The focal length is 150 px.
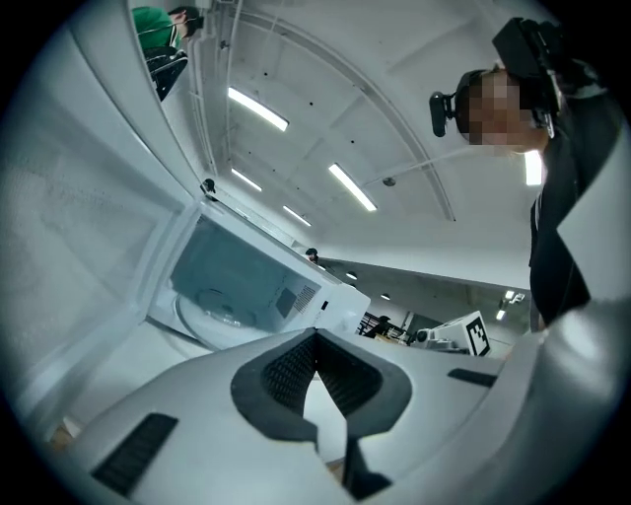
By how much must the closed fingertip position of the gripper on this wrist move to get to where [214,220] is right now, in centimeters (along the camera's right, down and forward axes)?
(-17.6, -10.3, 10.1)

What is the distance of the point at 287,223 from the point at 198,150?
12.421ft

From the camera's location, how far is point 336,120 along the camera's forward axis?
2137mm

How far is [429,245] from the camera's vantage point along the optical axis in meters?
2.258

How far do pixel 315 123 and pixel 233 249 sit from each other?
3.122 metres

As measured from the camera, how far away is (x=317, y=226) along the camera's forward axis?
18.614ft

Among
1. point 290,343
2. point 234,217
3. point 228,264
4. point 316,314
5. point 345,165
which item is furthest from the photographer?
point 345,165

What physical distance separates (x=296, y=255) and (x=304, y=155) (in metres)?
3.763

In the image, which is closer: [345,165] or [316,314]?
[316,314]

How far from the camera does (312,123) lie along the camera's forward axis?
7.815 feet

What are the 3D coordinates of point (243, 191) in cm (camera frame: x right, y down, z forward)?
(-273.8, -215.4, 489.9)

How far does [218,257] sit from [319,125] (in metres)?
3.127

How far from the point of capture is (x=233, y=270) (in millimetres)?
445

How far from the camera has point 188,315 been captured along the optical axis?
20.3cm

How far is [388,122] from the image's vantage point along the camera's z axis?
1.651m

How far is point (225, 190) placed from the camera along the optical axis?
15.346 ft

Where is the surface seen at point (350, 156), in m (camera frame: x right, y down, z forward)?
(0.655, -1.915, 2.689)

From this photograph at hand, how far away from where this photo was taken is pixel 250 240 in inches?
9.58

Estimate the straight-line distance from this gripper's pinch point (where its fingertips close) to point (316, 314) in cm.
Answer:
22.9

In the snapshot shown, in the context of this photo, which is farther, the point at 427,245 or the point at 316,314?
the point at 427,245

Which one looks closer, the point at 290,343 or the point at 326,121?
the point at 290,343

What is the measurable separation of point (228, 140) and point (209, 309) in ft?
17.057

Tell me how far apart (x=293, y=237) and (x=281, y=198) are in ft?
5.028

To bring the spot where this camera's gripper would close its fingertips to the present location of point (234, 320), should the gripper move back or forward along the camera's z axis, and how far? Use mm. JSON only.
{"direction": "forward", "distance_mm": 189}

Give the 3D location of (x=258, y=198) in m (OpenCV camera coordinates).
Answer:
(-2.171, -1.910, 5.087)

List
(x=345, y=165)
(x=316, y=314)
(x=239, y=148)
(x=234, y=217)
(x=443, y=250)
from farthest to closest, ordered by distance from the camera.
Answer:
1. (x=239, y=148)
2. (x=345, y=165)
3. (x=443, y=250)
4. (x=316, y=314)
5. (x=234, y=217)

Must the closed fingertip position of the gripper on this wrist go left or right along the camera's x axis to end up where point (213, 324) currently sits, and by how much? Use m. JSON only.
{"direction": "left", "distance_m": 0.207}
